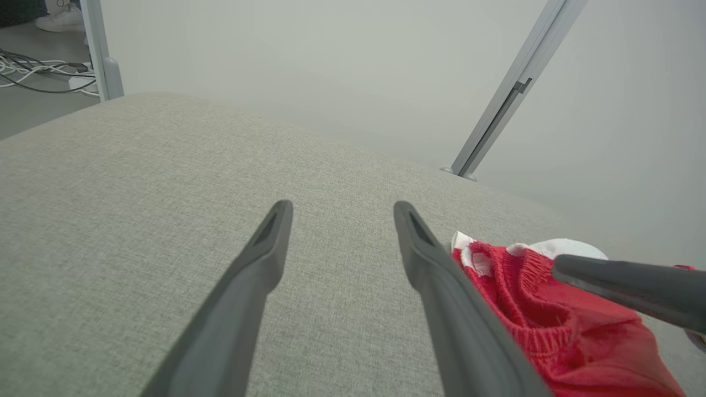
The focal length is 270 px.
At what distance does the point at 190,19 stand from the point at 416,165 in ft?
2.151

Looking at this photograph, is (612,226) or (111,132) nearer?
(111,132)

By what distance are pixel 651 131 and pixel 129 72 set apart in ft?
4.481

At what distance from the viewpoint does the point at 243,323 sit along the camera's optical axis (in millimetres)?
63

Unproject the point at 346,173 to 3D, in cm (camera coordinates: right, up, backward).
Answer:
(-0.7, 2.1, -33.5)

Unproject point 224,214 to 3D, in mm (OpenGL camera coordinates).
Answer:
(-110, -21, -232)

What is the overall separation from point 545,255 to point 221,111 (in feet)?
1.425

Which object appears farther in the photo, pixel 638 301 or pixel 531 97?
pixel 531 97

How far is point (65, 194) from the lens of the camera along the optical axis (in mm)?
209

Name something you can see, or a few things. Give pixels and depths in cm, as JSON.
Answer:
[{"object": "garment", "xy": [551, 331], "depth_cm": 14.8}]

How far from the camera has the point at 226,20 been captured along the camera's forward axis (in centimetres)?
62.2

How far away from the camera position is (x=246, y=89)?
70.9 centimetres

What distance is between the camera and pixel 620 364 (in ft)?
0.483

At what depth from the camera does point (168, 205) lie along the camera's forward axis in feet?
0.739

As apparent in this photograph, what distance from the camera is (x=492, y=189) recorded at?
1.389 feet

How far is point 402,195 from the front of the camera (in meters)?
0.325

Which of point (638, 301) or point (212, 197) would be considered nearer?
point (638, 301)

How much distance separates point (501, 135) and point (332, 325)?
660 millimetres
